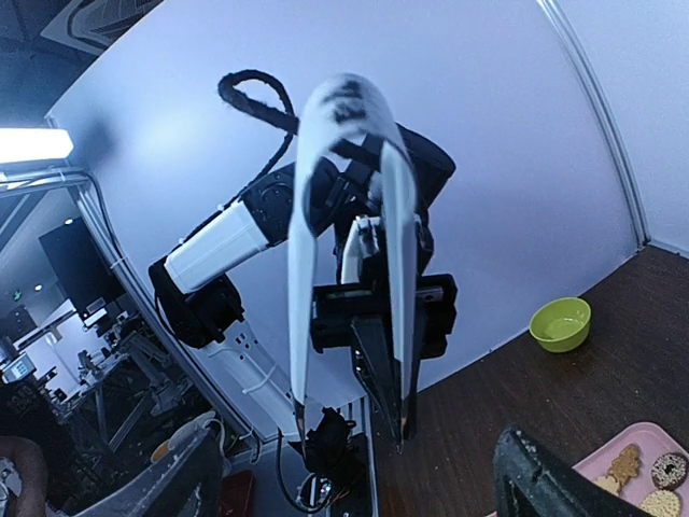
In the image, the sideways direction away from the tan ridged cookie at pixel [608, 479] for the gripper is left.
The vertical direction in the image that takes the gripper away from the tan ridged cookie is up.
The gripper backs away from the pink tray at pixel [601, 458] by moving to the left.
